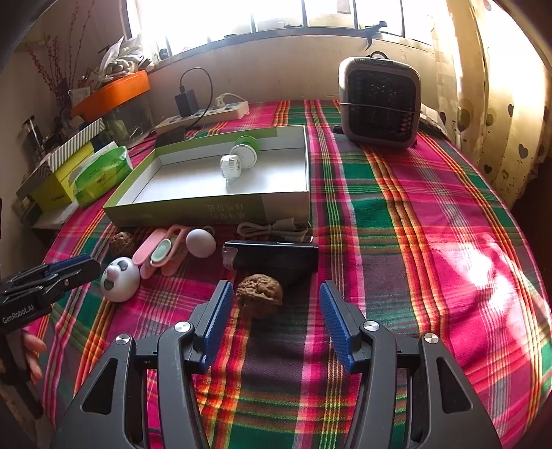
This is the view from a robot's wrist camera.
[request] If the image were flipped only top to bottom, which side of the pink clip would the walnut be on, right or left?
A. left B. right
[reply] B
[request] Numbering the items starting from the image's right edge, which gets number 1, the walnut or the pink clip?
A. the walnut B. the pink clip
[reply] A
